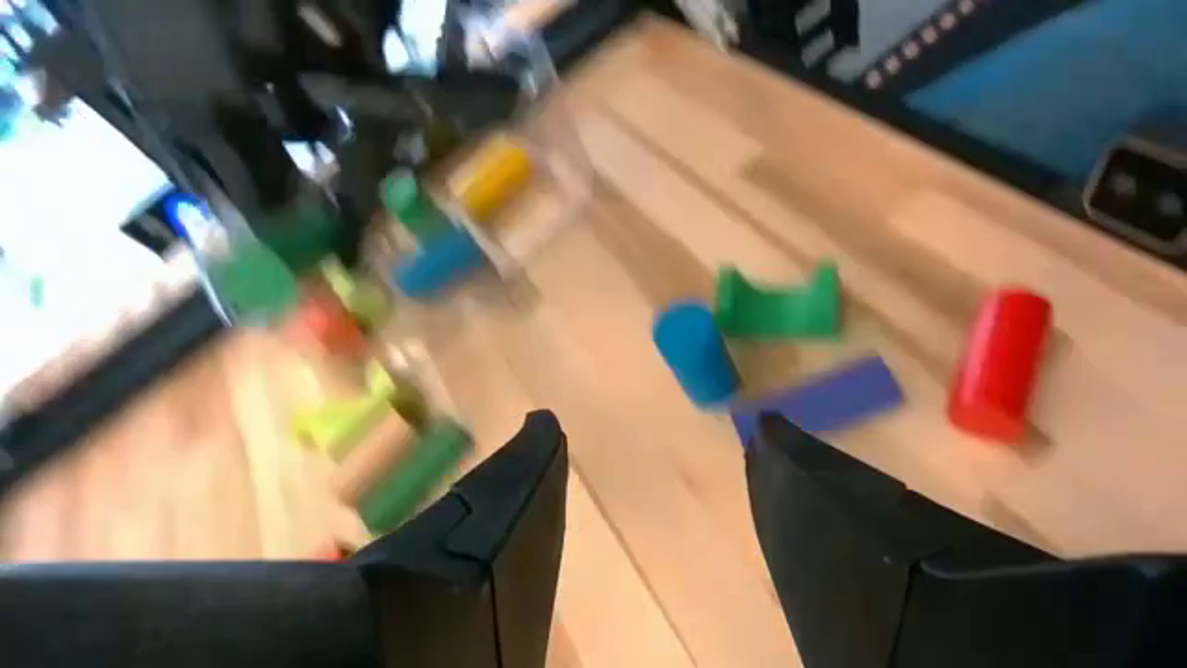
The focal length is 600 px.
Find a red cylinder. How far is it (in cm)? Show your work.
Pixel: (1004, 351)
Endpoints: (982, 434), (1017, 288)
Size in the image = √((1017 − 982)² + (434 − 288)²) = 150 px
Real size ≈ 6.5 cm
Depth = focal length × real size / size in the image = 600 × 6.5 / 150 = 26.0 cm
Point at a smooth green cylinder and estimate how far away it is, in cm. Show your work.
Pixel: (442, 444)
Endpoints: (367, 527), (460, 426)
Size in the image = √((460 − 367)² + (527 − 426)²) = 137 px
Real size ≈ 7.7 cm
Depth = focal length × real size / size in the image = 600 × 7.7 / 137 = 33.7 cm
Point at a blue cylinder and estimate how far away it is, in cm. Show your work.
Pixel: (687, 333)
Endpoints: (670, 366), (723, 341)
Size in the image = √((723 − 670)² + (366 − 341)²) = 59 px
Real size ≈ 2.7 cm
Depth = focal length × real size / size in the image = 600 × 2.7 / 59 = 27.5 cm
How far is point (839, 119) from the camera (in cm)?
38.5
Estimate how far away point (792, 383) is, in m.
0.30
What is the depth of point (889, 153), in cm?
35.6
